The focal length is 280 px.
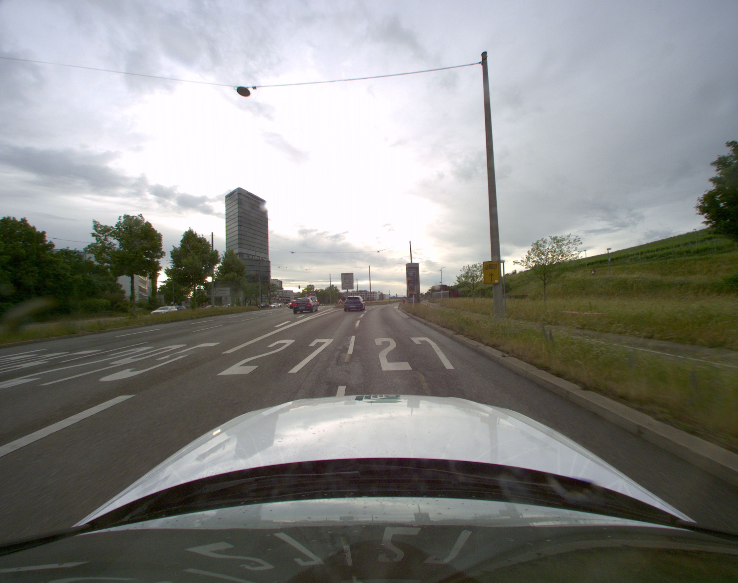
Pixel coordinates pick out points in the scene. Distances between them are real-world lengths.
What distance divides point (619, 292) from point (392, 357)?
31.7 metres

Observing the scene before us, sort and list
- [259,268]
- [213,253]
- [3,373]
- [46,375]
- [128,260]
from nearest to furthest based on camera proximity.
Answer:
[46,375], [3,373], [128,260], [213,253], [259,268]

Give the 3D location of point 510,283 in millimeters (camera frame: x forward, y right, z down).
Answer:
(51141, 25258, -1079)

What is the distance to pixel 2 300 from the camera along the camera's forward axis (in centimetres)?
3365

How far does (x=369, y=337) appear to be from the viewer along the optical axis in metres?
9.87

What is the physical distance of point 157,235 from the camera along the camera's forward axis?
76.7 ft

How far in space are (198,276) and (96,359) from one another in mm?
27400

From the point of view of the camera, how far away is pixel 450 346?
7.94m

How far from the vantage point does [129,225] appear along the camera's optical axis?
2089 centimetres

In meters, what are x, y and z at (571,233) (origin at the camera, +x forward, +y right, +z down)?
(19.40, 13.85, -3.92)

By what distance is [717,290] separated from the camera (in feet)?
68.3

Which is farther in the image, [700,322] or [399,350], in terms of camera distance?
[700,322]

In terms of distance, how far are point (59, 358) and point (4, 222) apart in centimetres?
4832

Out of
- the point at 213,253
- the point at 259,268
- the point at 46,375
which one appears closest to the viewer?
the point at 46,375

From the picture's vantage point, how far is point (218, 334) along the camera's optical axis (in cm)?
1206

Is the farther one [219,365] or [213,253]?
[213,253]

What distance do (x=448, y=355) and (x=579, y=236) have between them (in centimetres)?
1917

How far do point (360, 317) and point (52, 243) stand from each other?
48182 mm

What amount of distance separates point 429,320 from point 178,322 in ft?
71.9

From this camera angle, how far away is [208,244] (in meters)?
32.8

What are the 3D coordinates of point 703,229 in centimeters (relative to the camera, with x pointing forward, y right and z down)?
(997, 1190, -215)

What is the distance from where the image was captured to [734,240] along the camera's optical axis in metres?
9.68

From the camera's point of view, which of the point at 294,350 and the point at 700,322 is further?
the point at 700,322
